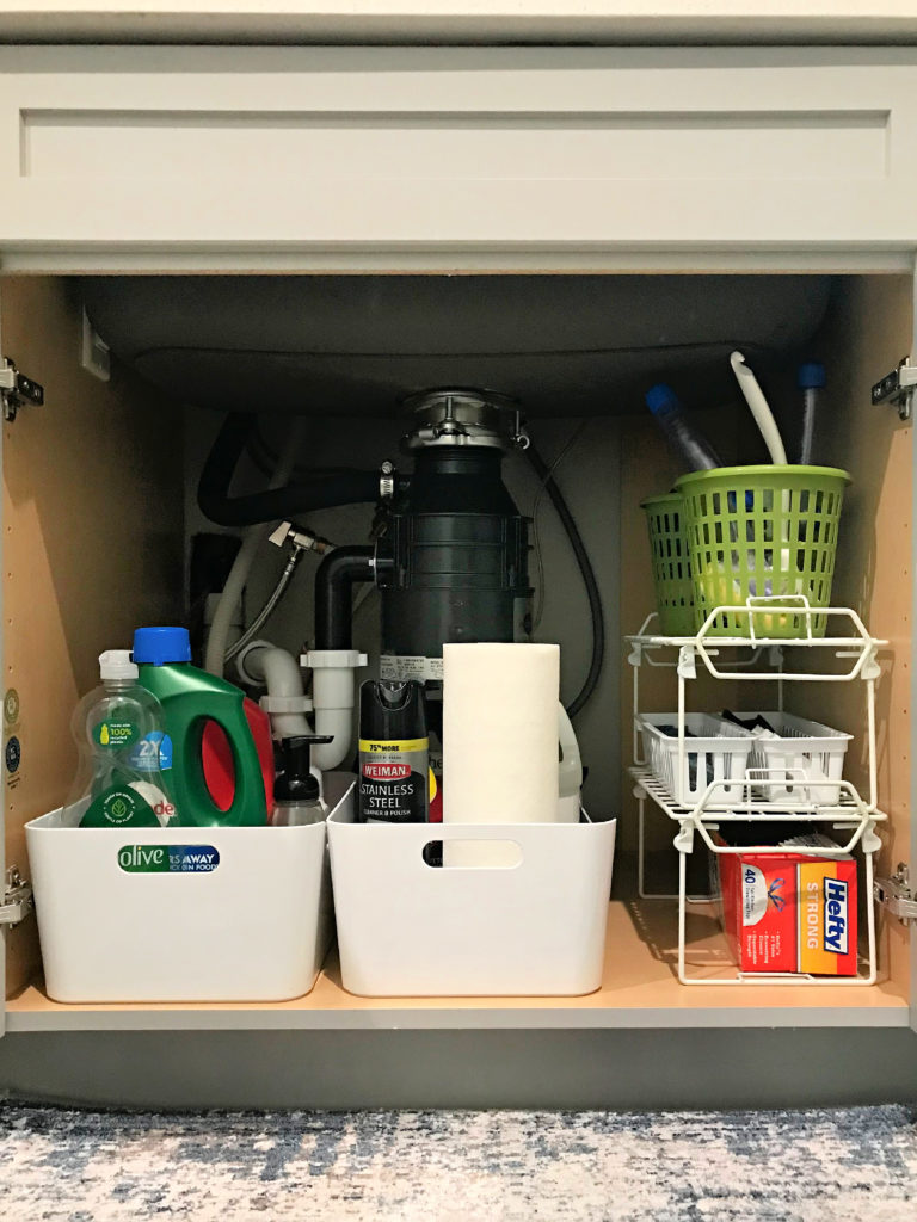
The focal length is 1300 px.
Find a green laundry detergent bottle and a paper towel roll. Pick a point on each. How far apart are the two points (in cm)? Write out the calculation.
Green laundry detergent bottle: at (190, 726), depth ~ 116.1 cm
Paper towel roll: at (499, 732), depth ~ 113.0 cm
Gap in the image plane ~ 27.4 cm
Depth gap = 116.1 - 113.0 = 3.1 cm
Total distance = sqrt(gap in the image plane**2 + depth gap**2) = sqrt(27.4**2 + 3.1**2) = 27.6 cm
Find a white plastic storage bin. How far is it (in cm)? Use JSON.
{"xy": [180, 911], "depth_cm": 109.2}
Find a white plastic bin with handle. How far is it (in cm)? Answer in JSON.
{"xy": [469, 909], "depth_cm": 109.3}
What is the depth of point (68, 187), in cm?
107.2
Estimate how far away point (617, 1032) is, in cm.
109.7
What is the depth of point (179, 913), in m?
1.09
